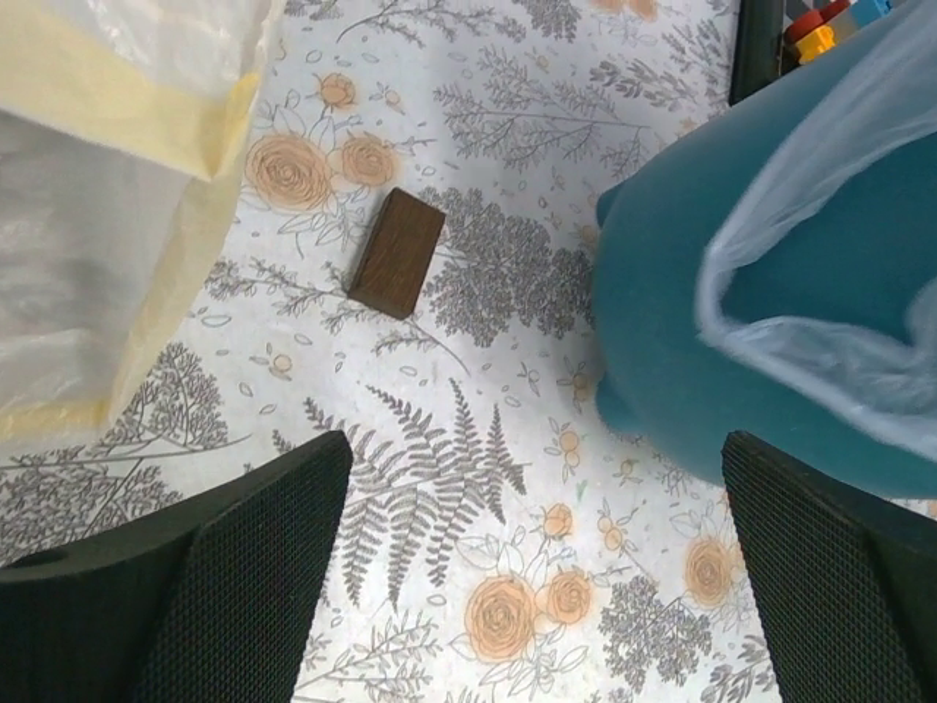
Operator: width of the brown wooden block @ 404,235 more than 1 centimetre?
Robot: yep
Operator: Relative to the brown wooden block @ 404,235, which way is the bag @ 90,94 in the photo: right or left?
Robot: left
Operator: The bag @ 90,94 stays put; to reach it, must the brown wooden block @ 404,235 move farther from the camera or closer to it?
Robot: closer
